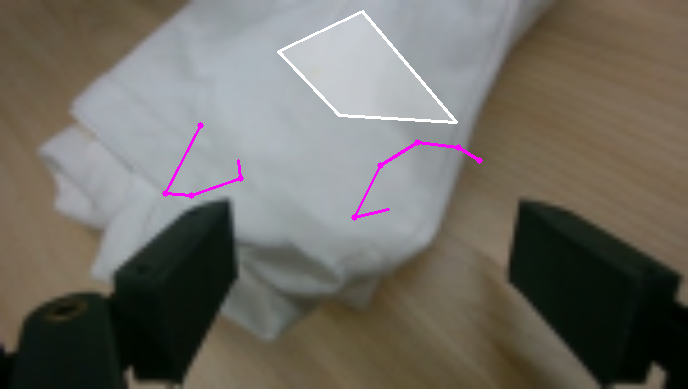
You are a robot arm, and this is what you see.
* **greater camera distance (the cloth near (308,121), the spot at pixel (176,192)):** The cloth near (308,121)
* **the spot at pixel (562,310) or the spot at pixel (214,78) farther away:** The spot at pixel (214,78)
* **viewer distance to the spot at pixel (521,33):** 5.6 in
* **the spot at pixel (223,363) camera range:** 5.0 in
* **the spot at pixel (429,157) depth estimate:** 4.0 in
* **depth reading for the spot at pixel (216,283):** 3.2 in
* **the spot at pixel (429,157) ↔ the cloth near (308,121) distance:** 2.2 in
